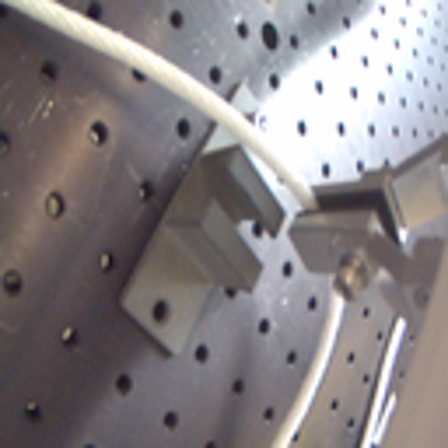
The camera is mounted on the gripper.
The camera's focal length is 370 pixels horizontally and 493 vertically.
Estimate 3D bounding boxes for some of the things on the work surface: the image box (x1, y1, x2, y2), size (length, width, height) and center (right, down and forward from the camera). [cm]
- gray metal bracket: [122, 126, 284, 354], [6.6, 2.9, 2.8], [-0.5, 0.4, 13.4] cm

